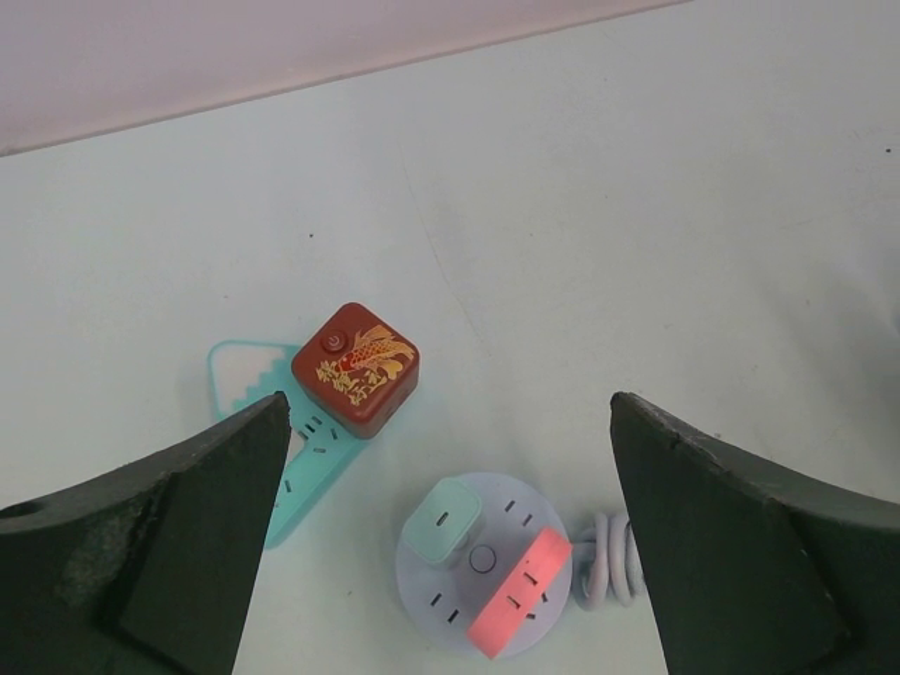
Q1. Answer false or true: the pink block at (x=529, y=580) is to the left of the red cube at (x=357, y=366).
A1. False

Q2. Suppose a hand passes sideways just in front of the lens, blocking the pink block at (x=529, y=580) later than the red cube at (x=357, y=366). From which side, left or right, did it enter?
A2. Left

